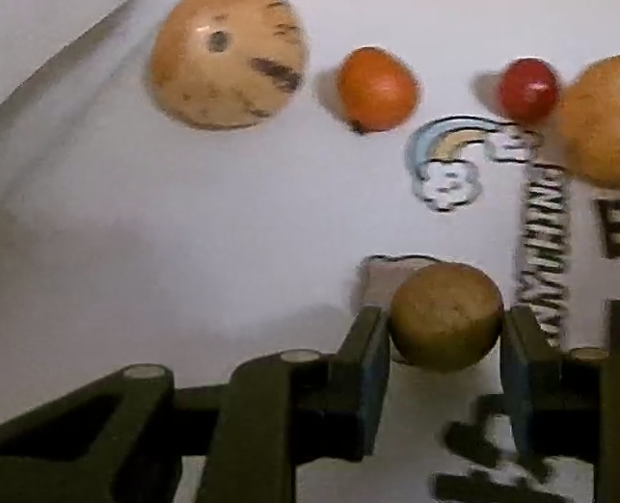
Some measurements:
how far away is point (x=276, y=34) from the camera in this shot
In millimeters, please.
219mm

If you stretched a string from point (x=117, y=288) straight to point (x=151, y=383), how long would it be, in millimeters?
97mm

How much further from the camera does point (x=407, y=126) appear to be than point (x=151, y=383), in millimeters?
144mm

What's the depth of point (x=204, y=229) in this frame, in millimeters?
211mm

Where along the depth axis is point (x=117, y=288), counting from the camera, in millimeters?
195mm

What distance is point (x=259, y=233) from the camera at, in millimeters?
211mm

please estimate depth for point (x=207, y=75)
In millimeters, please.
218mm

